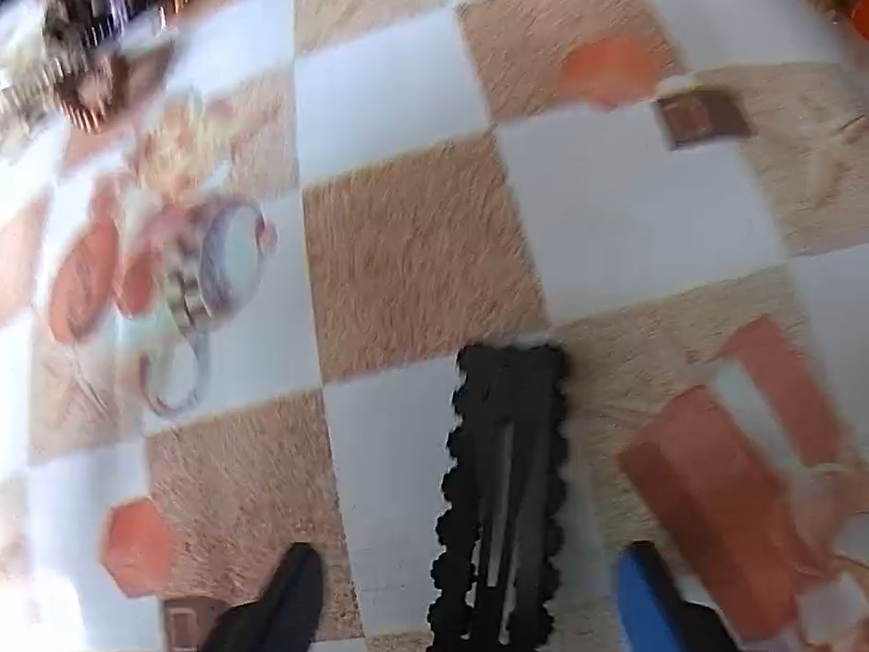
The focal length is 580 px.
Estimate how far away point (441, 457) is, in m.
0.14
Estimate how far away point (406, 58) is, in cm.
17.1
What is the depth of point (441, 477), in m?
0.14
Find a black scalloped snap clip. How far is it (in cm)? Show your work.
Location: (495, 574)
Endpoints: (445, 511), (556, 519)
Size in the image = sqrt((556 - 445)^2 + (519 - 511)^2) = 111 px
Real size: about 2.5 cm
Distance from the camera = focal length * real size / size in the image = 580 * 2.5 / 111 = 13.1 cm
